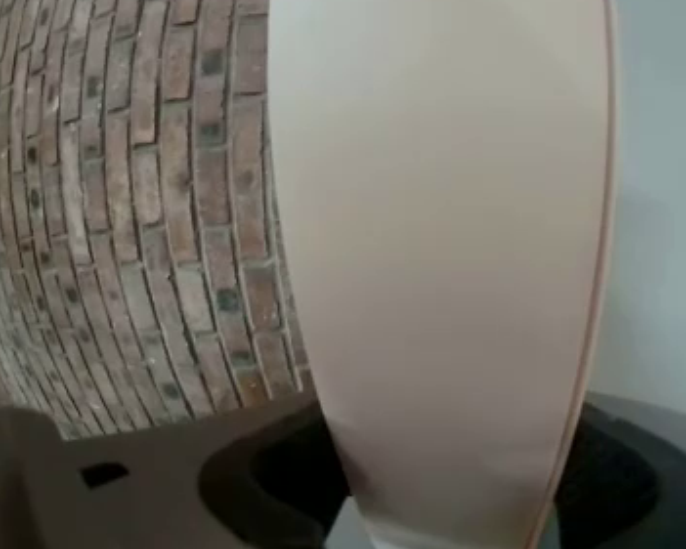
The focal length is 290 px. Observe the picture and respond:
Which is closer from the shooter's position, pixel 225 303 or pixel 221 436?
pixel 221 436

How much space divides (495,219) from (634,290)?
0.604ft

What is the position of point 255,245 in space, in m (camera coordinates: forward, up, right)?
(0.486, 0.044, -0.139)

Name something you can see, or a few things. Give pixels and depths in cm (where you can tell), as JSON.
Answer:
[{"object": "brick wall", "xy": [98, 141]}, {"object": "board", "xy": [440, 141], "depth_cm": 3.8}]

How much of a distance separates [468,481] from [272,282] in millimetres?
465

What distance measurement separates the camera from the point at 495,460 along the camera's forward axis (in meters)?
0.057

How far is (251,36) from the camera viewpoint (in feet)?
1.251

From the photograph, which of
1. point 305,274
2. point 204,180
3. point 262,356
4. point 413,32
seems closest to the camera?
point 413,32

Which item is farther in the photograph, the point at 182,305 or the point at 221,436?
the point at 182,305

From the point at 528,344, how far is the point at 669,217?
17.1cm

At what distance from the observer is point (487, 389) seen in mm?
50

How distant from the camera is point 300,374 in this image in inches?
22.05

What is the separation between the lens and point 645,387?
0.122 meters

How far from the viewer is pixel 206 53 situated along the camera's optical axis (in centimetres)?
39.4

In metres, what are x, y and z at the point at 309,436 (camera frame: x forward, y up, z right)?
(0.069, -0.038, -0.010)

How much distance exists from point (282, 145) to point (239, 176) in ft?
1.465

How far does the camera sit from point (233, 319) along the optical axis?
0.530 metres

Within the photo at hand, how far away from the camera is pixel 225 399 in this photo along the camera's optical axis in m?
0.590
